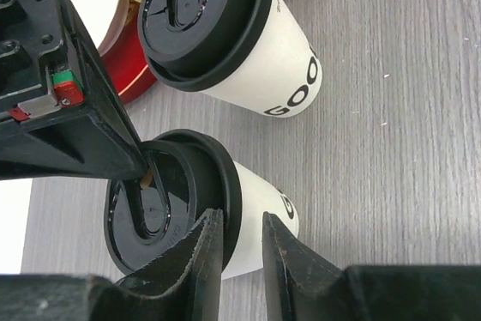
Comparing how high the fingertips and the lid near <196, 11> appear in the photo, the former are lower.
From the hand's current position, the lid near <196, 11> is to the left.
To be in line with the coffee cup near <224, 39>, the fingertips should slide 1 centimetre to the left.
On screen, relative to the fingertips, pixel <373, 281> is lower.
